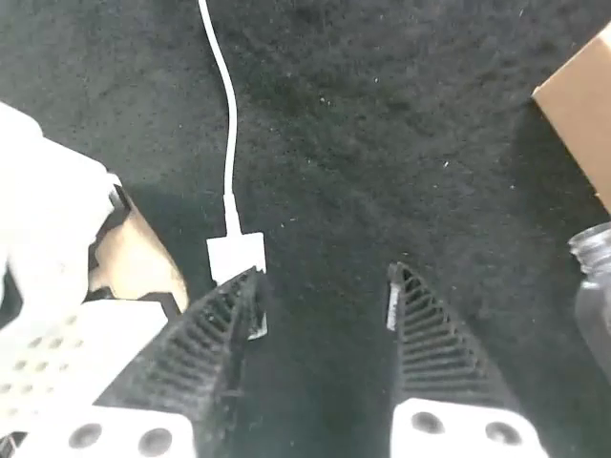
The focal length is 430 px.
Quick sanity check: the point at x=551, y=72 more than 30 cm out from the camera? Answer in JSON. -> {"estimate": false}
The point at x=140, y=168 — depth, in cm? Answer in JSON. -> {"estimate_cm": 19.9}
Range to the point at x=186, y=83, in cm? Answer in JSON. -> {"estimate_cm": 20.2}
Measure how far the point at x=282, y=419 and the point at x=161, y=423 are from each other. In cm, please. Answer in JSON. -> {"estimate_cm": 12.1}
